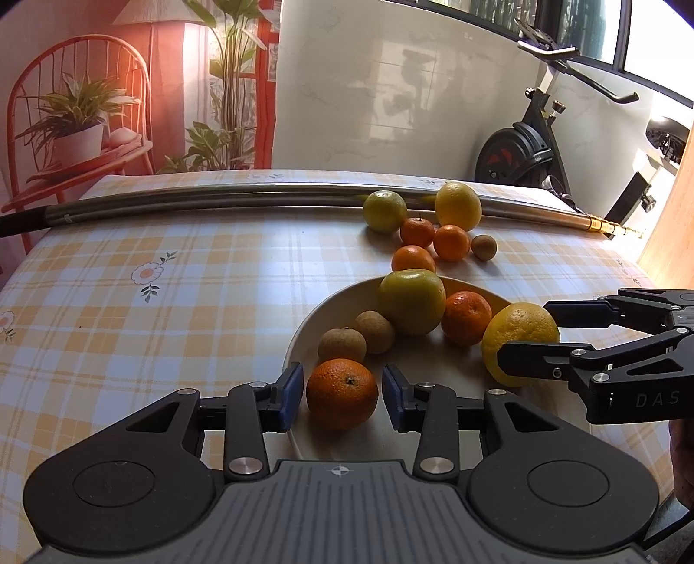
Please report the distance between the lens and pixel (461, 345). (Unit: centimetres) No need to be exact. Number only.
22
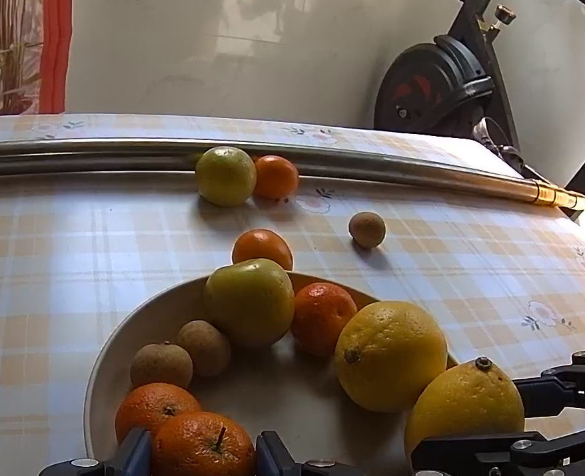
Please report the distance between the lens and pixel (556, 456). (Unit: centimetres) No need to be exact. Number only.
14
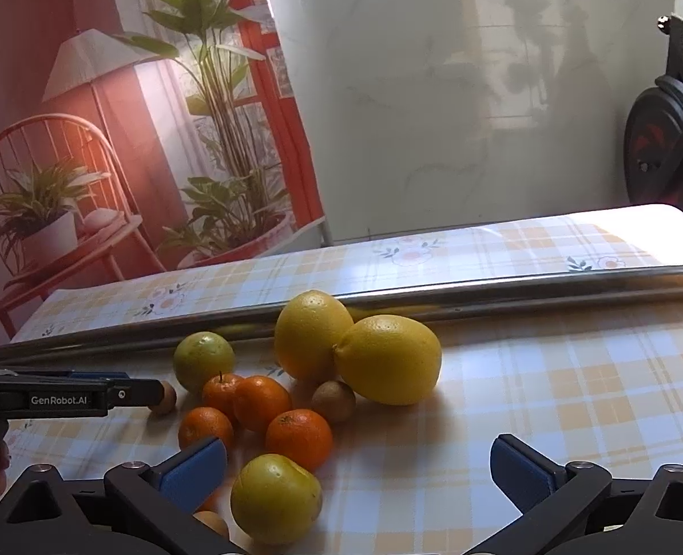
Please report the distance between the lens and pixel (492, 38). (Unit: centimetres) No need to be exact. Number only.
111
